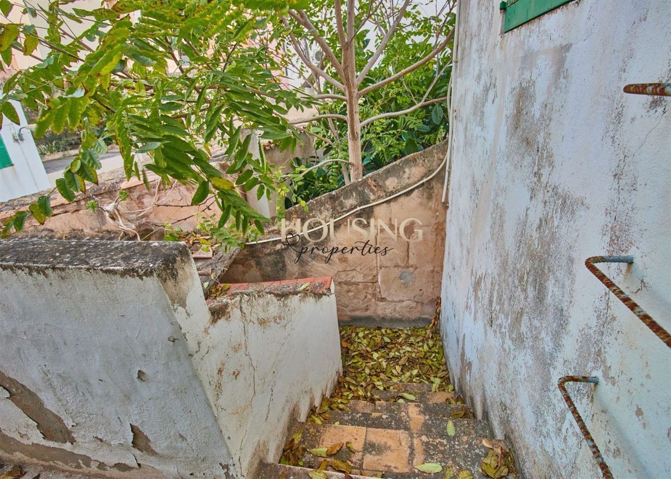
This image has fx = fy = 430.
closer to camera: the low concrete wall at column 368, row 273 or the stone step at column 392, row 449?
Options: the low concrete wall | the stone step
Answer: the stone step
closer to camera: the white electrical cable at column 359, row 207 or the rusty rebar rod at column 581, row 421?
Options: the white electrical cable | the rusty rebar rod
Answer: the rusty rebar rod
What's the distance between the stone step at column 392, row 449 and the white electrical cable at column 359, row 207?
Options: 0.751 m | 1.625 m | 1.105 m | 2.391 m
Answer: 1.625 m
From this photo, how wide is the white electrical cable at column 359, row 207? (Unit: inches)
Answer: 0.7 in
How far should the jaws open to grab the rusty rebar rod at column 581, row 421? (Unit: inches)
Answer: 0.7 in
